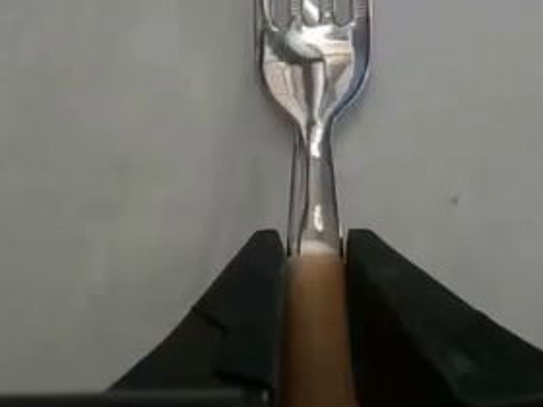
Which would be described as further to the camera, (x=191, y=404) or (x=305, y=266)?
(x=305, y=266)

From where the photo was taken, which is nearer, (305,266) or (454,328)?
(454,328)

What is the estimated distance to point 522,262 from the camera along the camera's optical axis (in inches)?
3.97

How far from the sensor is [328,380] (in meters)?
0.094

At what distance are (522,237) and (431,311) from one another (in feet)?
0.113

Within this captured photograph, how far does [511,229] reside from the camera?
0.102 metres

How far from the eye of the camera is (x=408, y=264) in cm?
9.1

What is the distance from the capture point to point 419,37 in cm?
11.5

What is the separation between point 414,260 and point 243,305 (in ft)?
0.117

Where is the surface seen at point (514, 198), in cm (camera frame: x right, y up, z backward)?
(4.0, 0.1, -10.4)

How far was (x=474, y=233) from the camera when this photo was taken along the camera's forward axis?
0.103m

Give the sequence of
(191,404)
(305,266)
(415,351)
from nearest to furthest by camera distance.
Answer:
(191,404) < (415,351) < (305,266)

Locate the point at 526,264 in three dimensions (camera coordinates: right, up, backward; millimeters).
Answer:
(40, -10, -101)

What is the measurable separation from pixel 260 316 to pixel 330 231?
31 millimetres

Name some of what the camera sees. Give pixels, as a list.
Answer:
- fork (313, 45)

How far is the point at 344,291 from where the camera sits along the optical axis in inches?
3.89

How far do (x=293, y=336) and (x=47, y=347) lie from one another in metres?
0.043

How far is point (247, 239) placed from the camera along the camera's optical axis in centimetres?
10.7
